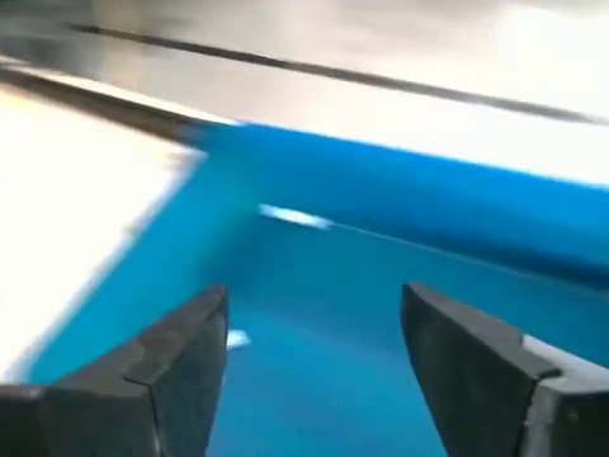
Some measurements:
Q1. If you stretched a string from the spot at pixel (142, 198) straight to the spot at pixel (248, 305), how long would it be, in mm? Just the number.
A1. 138

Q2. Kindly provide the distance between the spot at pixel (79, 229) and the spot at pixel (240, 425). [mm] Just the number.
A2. 200

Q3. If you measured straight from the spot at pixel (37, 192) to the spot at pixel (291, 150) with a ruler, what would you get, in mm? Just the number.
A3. 244

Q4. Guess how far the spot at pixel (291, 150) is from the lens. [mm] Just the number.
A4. 242

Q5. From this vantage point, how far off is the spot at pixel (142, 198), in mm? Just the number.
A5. 318

